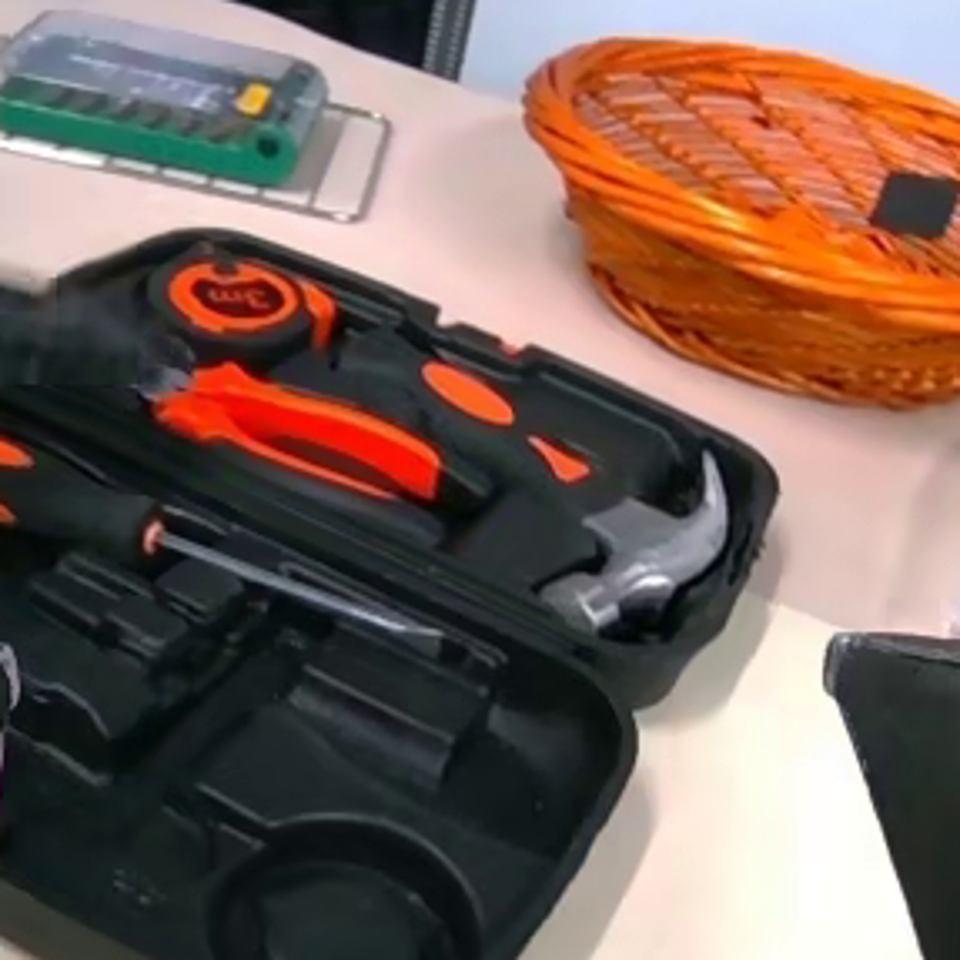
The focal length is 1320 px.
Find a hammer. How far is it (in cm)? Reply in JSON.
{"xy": [650, 560], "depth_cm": 38.4}
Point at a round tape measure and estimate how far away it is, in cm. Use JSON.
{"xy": [229, 289], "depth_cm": 45.7}
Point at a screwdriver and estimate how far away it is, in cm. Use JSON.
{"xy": [132, 533], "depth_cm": 35.1}
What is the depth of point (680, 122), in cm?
61.2
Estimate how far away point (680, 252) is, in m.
0.47
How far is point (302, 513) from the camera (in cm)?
36.9
